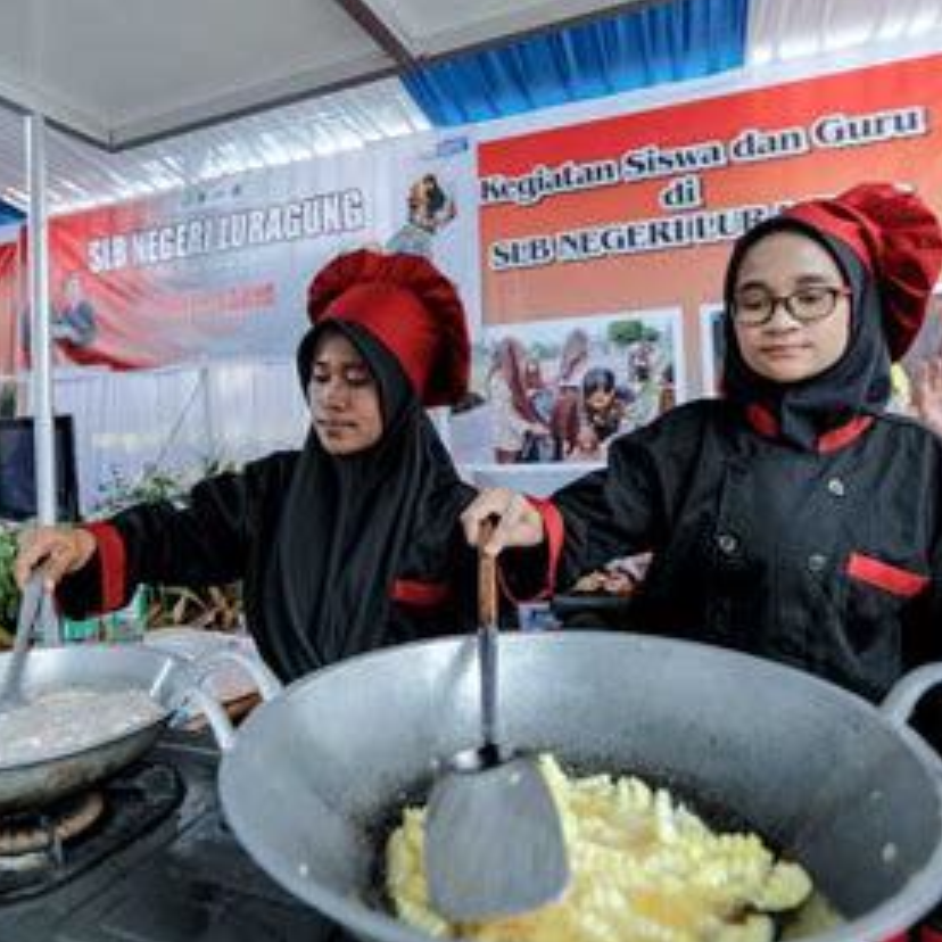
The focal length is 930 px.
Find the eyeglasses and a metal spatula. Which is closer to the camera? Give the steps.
Eyeglasses: at (790, 302), depth ≈ 113.3 cm
Metal spatula: at (493, 810), depth ≈ 71.5 cm
Comparison: 71.5 < 113.3
Closer: metal spatula
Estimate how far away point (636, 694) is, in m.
0.867
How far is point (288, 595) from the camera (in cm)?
145.1
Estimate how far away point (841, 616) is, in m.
1.125
